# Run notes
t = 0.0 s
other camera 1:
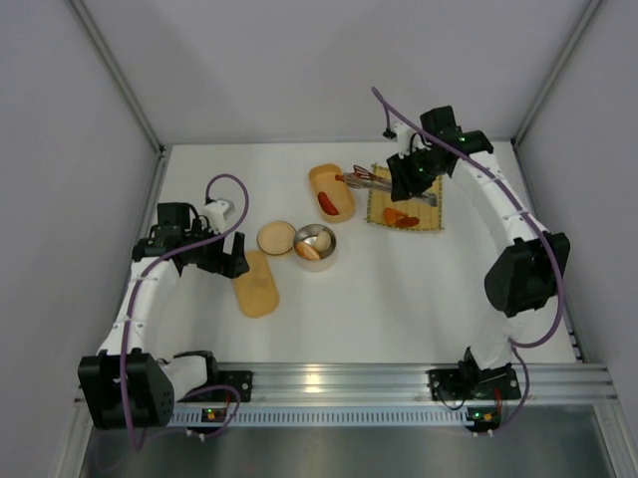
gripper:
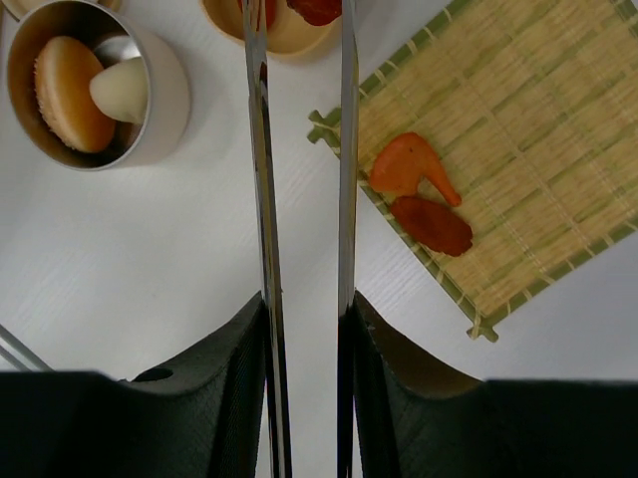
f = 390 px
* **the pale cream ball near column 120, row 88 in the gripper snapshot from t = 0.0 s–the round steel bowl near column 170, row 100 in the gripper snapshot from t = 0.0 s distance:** 0.03 metres
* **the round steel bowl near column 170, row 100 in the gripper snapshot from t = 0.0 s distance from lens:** 0.29 metres
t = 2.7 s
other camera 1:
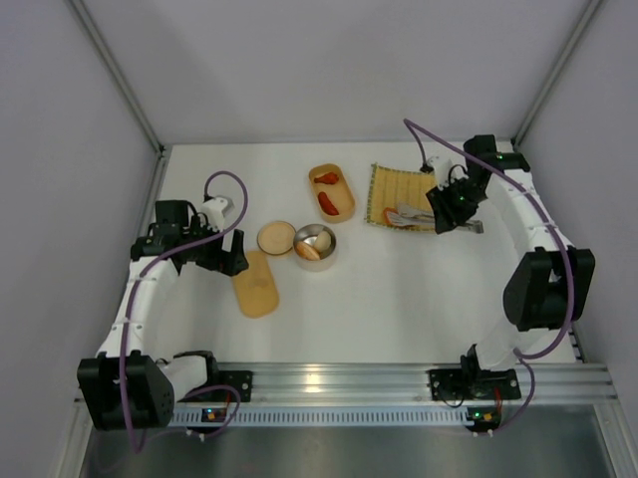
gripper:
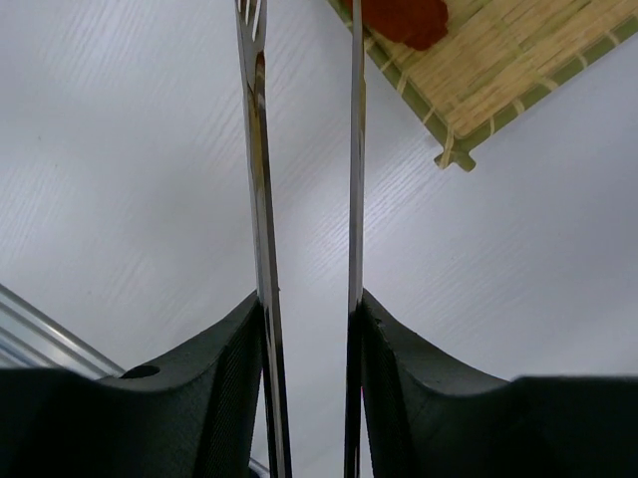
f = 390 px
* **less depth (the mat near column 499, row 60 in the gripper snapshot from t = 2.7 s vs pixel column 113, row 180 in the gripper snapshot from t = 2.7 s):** The mat near column 499, row 60 in the gripper snapshot from t = 2.7 s
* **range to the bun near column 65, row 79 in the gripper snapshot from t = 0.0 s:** 0.28 metres
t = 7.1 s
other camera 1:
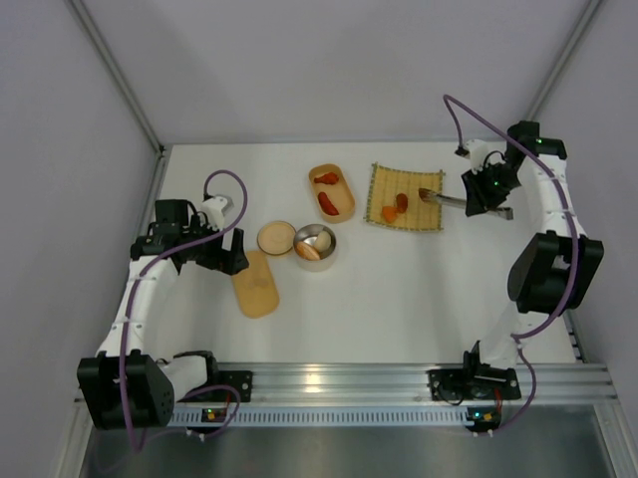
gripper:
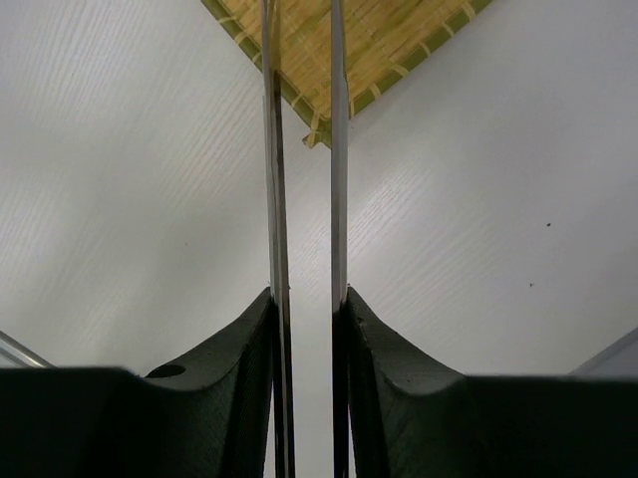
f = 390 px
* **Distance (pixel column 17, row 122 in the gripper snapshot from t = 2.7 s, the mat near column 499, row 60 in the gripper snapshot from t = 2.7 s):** 0.33 metres
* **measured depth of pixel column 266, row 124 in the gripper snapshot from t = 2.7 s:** 0.26 metres
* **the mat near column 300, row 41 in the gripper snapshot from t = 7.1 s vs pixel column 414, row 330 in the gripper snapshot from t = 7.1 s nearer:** The mat near column 300, row 41 in the gripper snapshot from t = 7.1 s
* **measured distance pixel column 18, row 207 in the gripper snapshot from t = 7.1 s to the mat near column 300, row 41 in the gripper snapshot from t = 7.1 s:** 0.27 metres
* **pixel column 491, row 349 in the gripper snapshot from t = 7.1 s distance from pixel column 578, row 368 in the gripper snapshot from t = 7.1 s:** 0.07 metres
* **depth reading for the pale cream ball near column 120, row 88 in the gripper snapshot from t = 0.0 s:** 0.27 metres
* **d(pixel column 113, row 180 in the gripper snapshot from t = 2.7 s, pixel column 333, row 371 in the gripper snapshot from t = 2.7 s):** 0.24 metres
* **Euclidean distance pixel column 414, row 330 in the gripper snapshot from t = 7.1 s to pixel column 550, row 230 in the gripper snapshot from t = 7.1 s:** 0.13 metres
